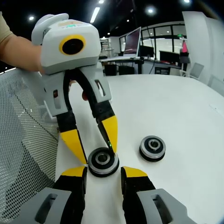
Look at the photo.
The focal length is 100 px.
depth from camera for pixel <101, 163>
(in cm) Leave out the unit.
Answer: 11.2
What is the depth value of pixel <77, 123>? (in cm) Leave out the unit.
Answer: 21.6
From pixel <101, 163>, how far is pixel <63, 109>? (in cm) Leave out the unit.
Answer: 8.3
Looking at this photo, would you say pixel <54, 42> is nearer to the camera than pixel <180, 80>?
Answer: yes
